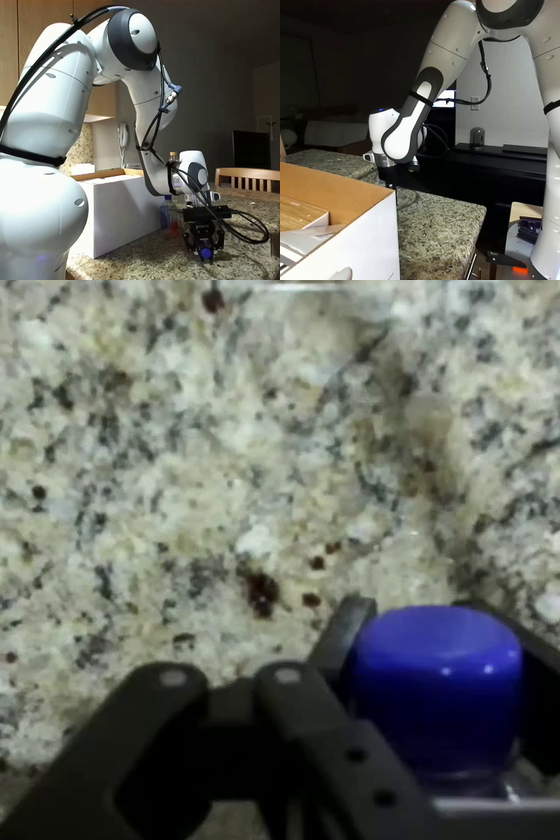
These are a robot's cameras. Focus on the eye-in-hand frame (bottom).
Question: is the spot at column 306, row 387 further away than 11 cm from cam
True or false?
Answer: true

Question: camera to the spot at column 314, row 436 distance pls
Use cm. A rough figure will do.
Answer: 17

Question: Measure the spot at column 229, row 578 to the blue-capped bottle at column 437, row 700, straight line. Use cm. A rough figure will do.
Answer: 7

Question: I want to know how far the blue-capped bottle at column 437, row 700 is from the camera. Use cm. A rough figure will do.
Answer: 12

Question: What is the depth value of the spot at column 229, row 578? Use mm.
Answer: 178

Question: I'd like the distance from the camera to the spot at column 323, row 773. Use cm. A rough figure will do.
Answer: 10

